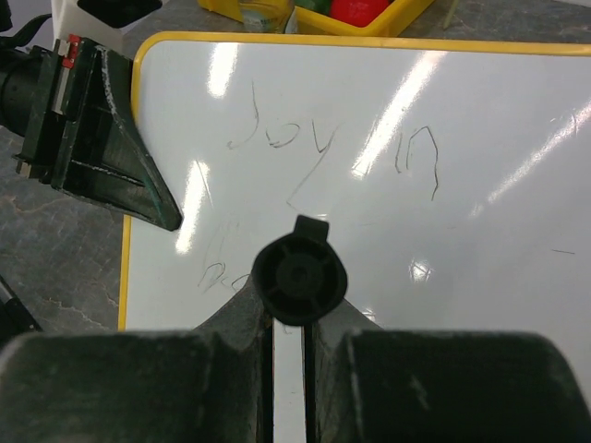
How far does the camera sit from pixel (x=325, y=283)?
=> around 2.9 inches
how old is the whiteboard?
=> Can't tell the whiteboard's age from the photo.
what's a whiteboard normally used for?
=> It's for writing or drawing things that can be wiped off later.
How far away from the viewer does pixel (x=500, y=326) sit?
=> around 7.6 inches
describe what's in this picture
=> A yellow-edged whiteboard with thin, faint handwriting on it, a round black object in front of it between the near gripper's fingers, another black gripper at the left, and part of a yellow container at the top.
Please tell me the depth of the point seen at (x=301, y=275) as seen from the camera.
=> around 2.9 inches
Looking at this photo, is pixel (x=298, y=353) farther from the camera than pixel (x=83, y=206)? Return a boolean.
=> false
